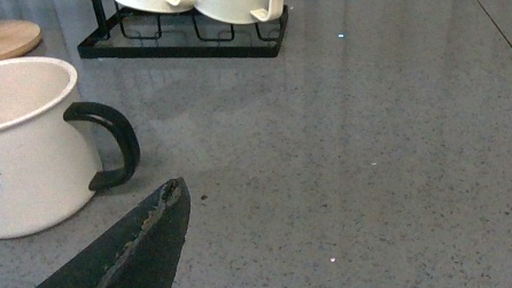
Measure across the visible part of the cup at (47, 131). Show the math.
Real size ~ 11.3 cm
Endpoints: (47, 57), (47, 227)
Size in pixels = 227 - 57 = 170 px
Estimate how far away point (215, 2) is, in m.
0.452
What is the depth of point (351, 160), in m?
0.350
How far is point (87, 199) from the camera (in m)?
0.310
